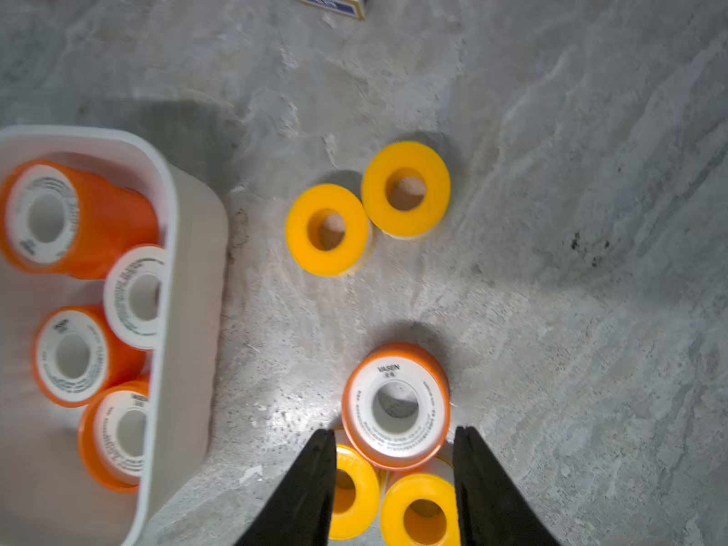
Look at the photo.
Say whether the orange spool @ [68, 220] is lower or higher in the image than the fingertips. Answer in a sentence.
The orange spool @ [68, 220] is higher in the image.
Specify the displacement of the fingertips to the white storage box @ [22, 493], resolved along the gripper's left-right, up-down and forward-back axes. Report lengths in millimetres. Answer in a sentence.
The move is 264 mm to the left, 145 mm down and 66 mm forward.
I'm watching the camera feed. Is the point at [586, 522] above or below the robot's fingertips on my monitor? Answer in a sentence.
In the picture, the point at [586, 522] is below the robot's fingertips.
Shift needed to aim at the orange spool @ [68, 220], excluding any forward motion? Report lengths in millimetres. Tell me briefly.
Correction is 212 mm to the left and 25 mm up.
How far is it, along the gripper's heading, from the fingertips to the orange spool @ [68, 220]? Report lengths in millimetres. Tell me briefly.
Close to 129 mm.
